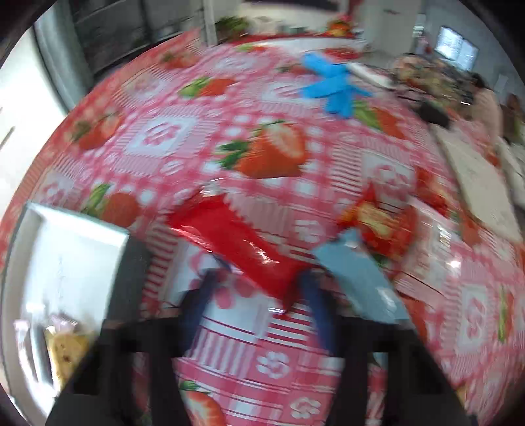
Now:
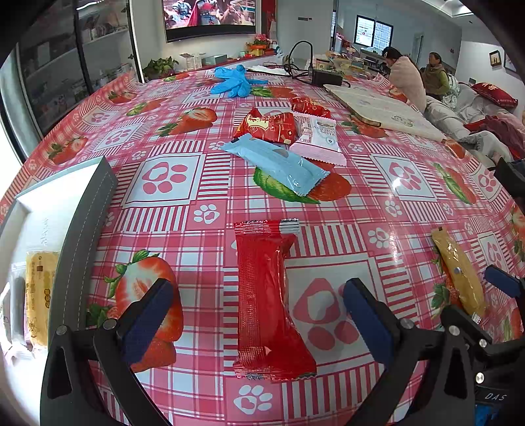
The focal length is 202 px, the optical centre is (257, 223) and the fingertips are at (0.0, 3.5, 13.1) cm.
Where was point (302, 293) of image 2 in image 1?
out of view
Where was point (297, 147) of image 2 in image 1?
[405, 281]
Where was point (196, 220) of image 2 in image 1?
[259, 369]
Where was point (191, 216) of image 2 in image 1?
[253, 362]
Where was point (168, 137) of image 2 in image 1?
[233, 177]
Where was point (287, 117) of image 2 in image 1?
[409, 216]
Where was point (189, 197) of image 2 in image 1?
[255, 331]
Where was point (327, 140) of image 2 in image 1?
[439, 275]
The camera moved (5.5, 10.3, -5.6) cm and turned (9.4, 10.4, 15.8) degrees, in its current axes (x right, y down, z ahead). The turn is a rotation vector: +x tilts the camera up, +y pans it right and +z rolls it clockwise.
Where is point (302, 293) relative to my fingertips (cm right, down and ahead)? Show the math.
Same point in image 1: out of view, so can't triangulate
Estimated depth ≈ 10.9 cm
Right of the camera ≈ 2.6 cm
Down from the camera ≈ 4.0 cm
From the fingertips = (right, down, depth) − fingertips = (2.6, 4.0, 10.9) − (0.0, 3.5, 13.1) = (2.6, 0.5, -2.2) cm
If I closed now, would that point be between the fingertips? maybe
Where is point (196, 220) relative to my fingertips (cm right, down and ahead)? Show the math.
Same point in image 1: (259, 369)
Lens distortion: too large to triangulate
Estimated depth ≈ 13.9 cm
Right of the camera ≈ -4.4 cm
Down from the camera ≈ -0.3 cm
From the fingertips = (right, down, depth) − fingertips = (-4.4, -0.3, 13.9) − (0.0, 3.5, 13.1) = (-4.4, -3.8, 0.8) cm
If I closed now, would that point be between the fingertips? no
